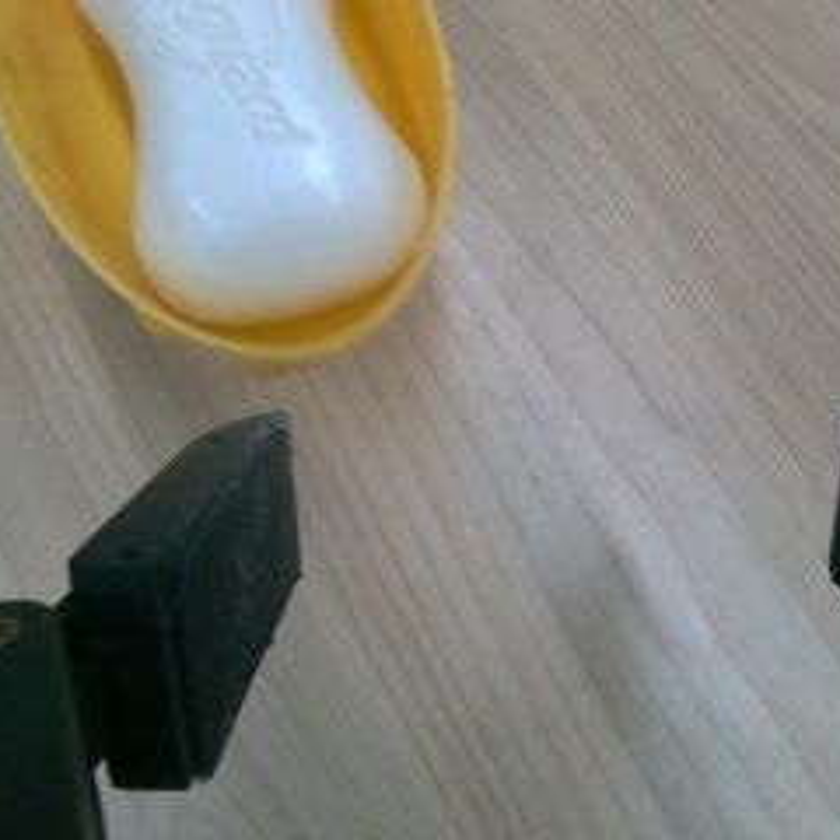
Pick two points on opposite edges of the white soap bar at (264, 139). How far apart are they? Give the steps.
True size ~ 4.2 cm
Endpoints: (137, 169), (379, 114)
Size in pixels = sqrt((379 - 137)**2 + (169 - 114)**2) = 248 px
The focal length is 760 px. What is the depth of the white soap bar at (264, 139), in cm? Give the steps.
Depth = focal length * true size / size in pixels = 760 * 4.2 / 248 = 12.9 cm
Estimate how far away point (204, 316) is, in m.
0.129
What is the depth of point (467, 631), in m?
0.161
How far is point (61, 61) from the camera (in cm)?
14.7
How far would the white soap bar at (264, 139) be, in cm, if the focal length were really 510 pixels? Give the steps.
Depth = focal length * true size / size in pixels = 510 * 4.2 / 248 = 8.6 cm
